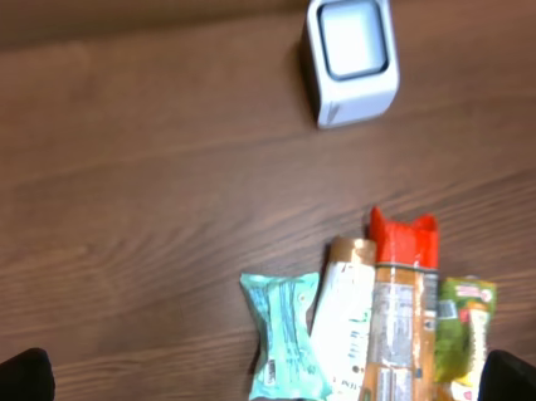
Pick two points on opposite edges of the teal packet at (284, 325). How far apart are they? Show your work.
Physical span ≈ 12.0 cm
Endpoints: (281, 276), (290, 398)
Span in pixels = √((290 − 281)² + (398 − 276)²) = 122 px
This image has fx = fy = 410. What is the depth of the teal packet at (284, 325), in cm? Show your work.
Distance from the camera = focal length × physical span / span in pixels = 410 × 12.0 / 122 = 40.3 cm
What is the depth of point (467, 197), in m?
0.485
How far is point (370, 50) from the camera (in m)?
0.433
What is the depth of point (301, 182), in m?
0.477
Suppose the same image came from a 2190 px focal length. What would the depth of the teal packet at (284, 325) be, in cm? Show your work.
Distance from the camera = focal length × physical span / span in pixels = 2190 × 12.0 / 122 = 215.4 cm
